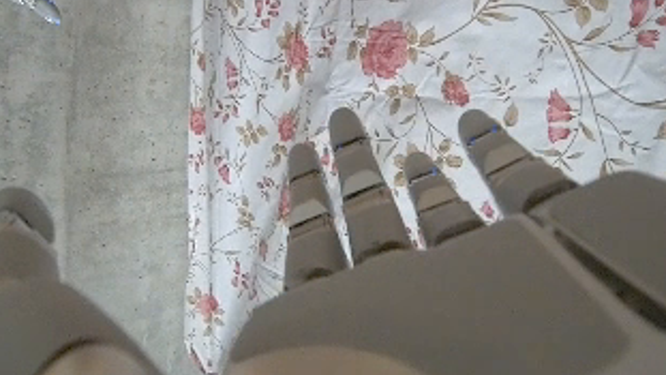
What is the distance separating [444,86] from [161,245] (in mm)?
824

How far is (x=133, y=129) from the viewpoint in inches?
41.02

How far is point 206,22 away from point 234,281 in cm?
49.9

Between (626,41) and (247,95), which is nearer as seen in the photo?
(626,41)

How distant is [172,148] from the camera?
1.134 meters

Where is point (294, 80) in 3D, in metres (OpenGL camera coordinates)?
(-0.071, 0.179, -0.842)

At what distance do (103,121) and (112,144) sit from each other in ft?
0.172

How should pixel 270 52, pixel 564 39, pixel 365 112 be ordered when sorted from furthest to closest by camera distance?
pixel 270 52 → pixel 365 112 → pixel 564 39

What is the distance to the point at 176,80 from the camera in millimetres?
1092

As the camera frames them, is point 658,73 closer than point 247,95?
Yes

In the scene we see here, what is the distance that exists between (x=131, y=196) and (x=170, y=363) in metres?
0.465

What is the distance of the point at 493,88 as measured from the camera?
2.009ft

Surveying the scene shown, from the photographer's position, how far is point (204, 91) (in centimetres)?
98.0

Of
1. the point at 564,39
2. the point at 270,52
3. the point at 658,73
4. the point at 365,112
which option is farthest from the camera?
the point at 270,52

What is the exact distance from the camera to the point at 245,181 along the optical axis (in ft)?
3.107

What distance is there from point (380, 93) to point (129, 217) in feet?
2.261

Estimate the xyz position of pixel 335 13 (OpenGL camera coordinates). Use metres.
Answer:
(0.002, 0.260, -0.753)

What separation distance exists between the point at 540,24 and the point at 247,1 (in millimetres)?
516

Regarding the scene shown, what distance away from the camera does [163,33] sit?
103.2 centimetres

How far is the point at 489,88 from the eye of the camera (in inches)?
24.22

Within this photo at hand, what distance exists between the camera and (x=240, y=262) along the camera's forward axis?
3.269 feet

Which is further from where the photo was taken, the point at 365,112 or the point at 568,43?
the point at 365,112

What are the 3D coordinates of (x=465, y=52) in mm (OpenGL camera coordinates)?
(173, 165, -625)
